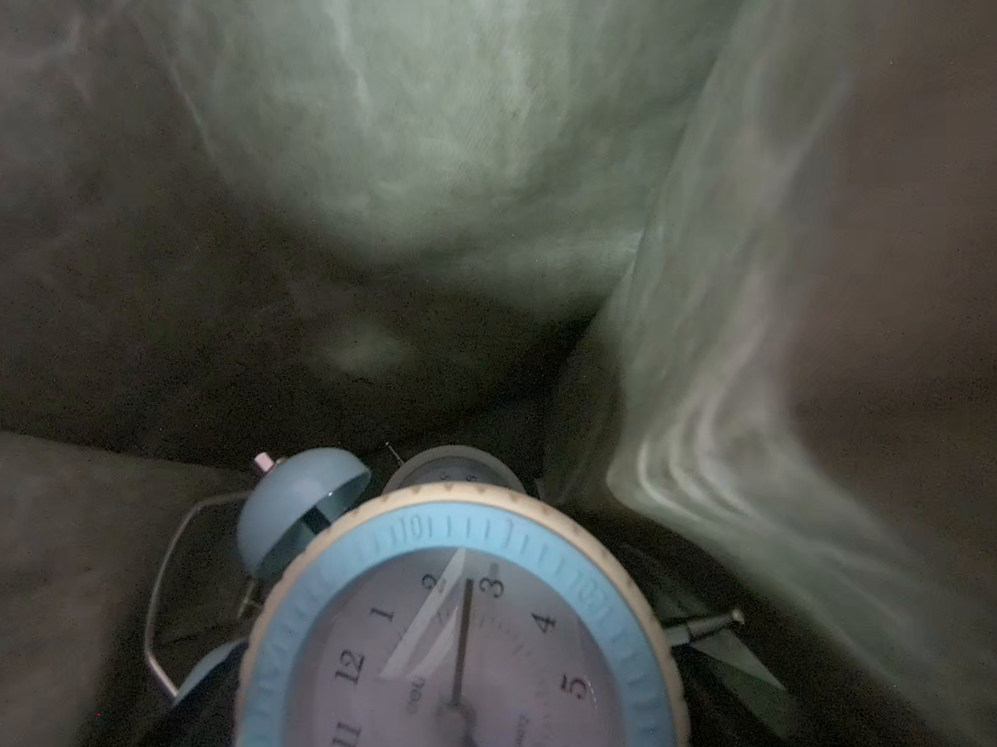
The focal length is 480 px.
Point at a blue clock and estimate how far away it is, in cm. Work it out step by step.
Location: (463, 706)
Edges: (246, 653), (668, 653)
Size in the image = 668 − 246 = 422 px
Physical size ≈ 7.3 cm
Depth = focal length × physical size / size in the image = 480 × 7.3 / 422 = 8.3 cm
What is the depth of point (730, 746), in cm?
7.3
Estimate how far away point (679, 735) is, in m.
0.078
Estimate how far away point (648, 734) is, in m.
0.078
